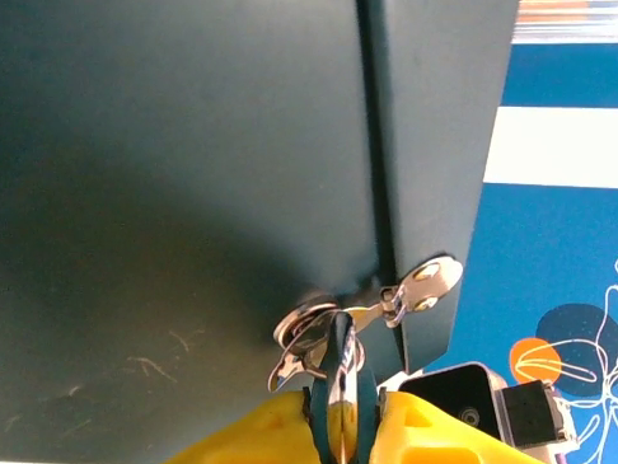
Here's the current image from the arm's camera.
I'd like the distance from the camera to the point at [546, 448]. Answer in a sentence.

The point at [546, 448] lies at roughly 18.1 centimeters from the camera.

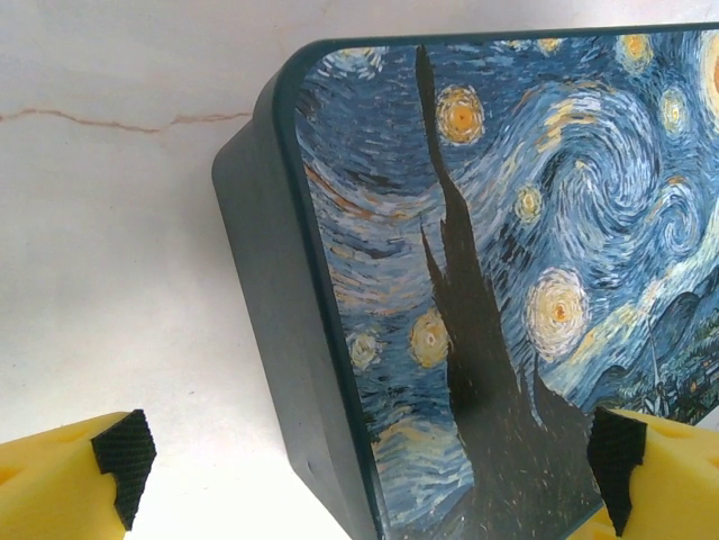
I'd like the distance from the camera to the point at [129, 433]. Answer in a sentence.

The point at [129, 433] lies at roughly 8.7 centimeters from the camera.

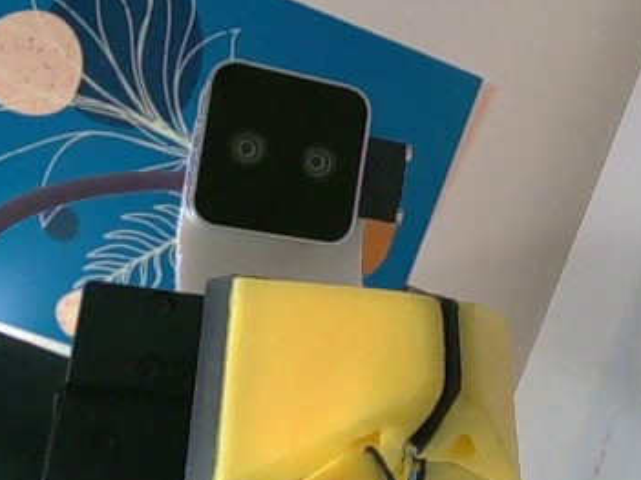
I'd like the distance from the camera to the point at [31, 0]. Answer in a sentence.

The point at [31, 0] lies at roughly 74.2 centimeters from the camera.

